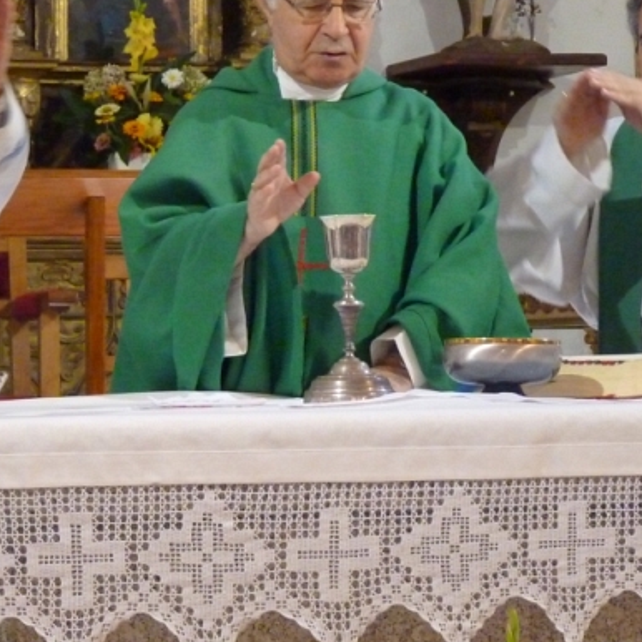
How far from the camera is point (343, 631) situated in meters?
3.89

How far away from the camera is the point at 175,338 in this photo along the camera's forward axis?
5.48 meters

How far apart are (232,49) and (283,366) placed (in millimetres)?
9941

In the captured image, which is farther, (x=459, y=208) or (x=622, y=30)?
(x=622, y=30)

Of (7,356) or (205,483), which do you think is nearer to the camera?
(205,483)

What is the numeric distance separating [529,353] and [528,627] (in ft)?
2.38

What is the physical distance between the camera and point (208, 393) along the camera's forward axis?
5265mm

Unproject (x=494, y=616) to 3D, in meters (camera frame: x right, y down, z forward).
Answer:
(0.21, 0.35, 4.24)

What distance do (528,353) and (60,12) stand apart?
1053 centimetres

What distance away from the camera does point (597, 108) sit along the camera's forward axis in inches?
252

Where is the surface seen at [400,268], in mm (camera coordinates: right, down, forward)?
(133, -88, 5951)

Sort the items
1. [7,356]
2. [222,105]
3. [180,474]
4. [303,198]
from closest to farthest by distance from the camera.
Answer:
1. [180,474]
2. [303,198]
3. [222,105]
4. [7,356]

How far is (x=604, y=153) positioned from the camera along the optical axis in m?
6.72

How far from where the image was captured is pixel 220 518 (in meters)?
3.87

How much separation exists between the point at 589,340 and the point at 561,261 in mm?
6348

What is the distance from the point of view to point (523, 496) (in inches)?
156

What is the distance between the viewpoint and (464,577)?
154 inches

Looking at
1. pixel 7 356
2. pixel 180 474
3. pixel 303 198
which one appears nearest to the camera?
pixel 180 474

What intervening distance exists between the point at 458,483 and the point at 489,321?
6.02ft

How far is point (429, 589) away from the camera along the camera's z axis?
393cm

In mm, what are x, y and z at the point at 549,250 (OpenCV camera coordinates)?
(456, -141, 7033)

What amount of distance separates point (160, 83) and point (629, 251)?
21.8 feet

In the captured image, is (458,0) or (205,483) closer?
(205,483)
